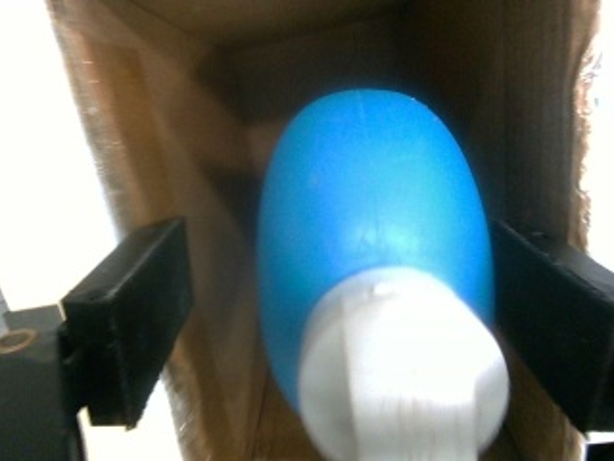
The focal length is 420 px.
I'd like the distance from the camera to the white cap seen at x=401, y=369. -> 2.0 inches
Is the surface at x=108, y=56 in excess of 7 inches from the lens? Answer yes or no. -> no
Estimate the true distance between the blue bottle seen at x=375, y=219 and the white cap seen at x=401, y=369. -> 1.0 inches
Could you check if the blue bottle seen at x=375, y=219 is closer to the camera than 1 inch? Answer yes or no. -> no
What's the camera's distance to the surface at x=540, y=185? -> 3.3 inches
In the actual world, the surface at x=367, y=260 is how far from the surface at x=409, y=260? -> 0.3 inches
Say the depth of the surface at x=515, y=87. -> 4.0 inches
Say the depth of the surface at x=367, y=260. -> 2.6 inches
